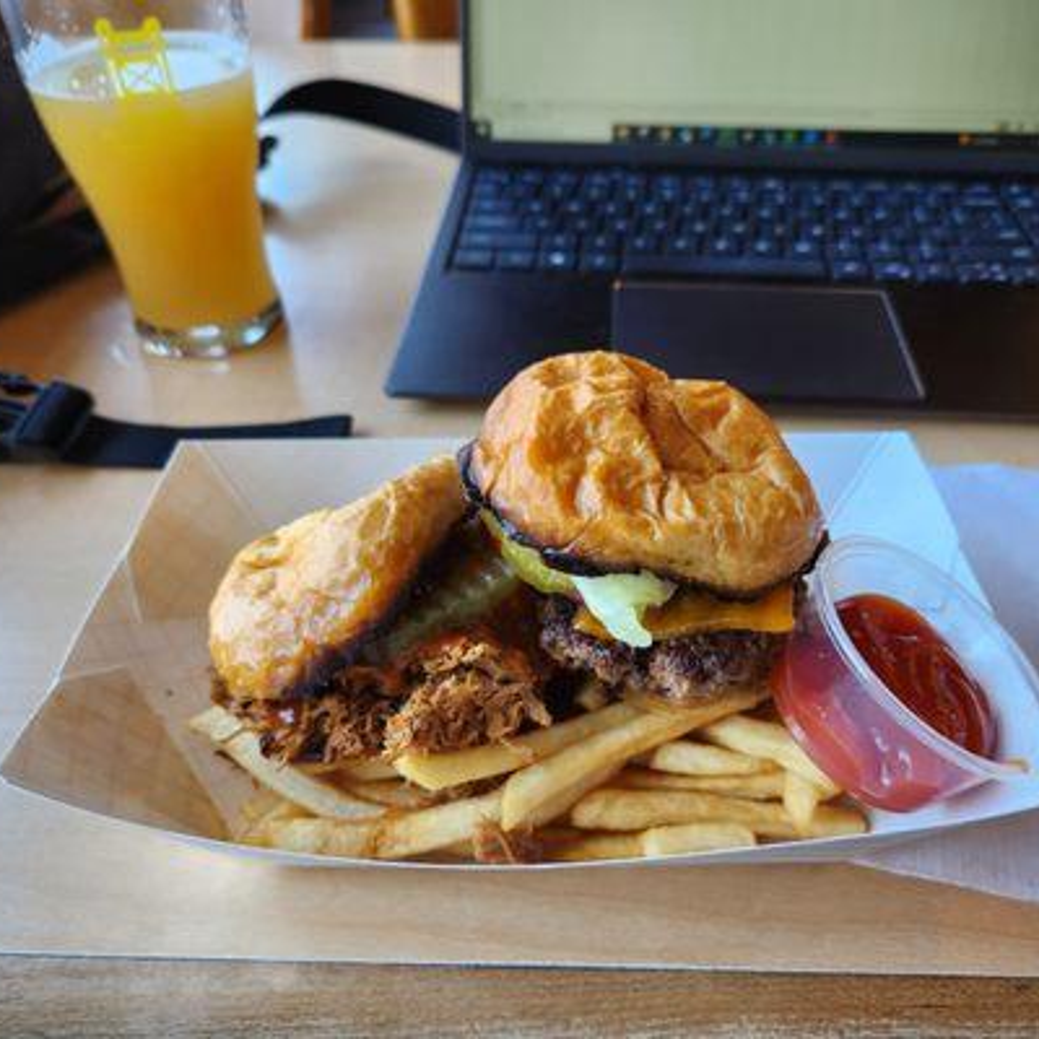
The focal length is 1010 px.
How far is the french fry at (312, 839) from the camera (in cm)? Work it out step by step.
Edge pixels: (261, 831), (375, 839)
Actual size ≈ 2.7 cm
Size in the image = √((375 − 261)² + (839 − 831)²) = 114 px
Depth = focal length × actual size / size in the image = 1010 × 2.7 / 114 = 23.9 cm
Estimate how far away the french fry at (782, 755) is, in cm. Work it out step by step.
Edge pixels: (705, 728), (838, 794)
Actual size ≈ 3.7 cm
Size in the image = √((838 − 705)² + (794 − 728)²) = 148 px
Depth = focal length × actual size / size in the image = 1010 × 3.7 / 148 = 25.2 cm
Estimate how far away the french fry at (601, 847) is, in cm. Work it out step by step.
Edge pixels: (551, 851), (641, 846)
Actual size ≈ 2.2 cm
Size in the image = √((641 − 551)² + (851 − 846)²) = 90 px
Depth = focal length × actual size / size in the image = 1010 × 2.2 / 90 = 24.7 cm
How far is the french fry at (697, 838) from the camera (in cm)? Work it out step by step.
Edge pixels: (640, 844), (754, 833)
Actual size ≈ 2.7 cm
Size in the image = √((754 − 640)² + (844 − 833)²) = 115 px
Depth = focal length × actual size / size in the image = 1010 × 2.7 / 115 = 23.7 cm
